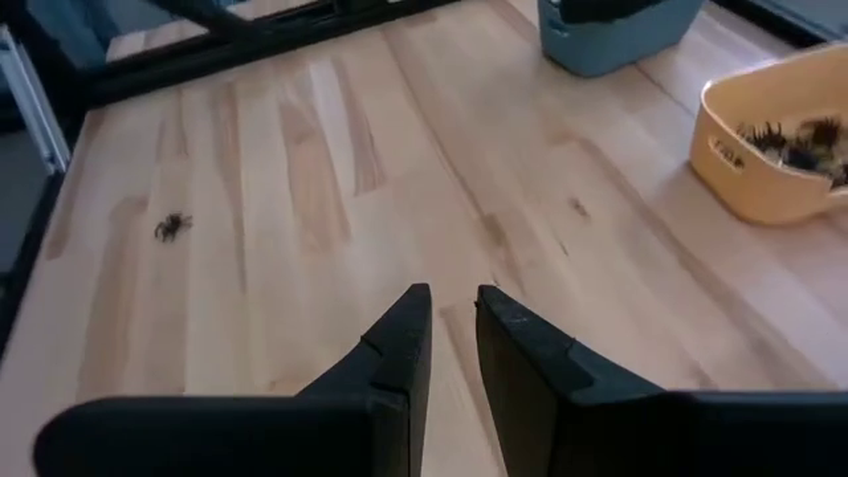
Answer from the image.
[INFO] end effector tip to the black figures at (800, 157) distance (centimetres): 35.2
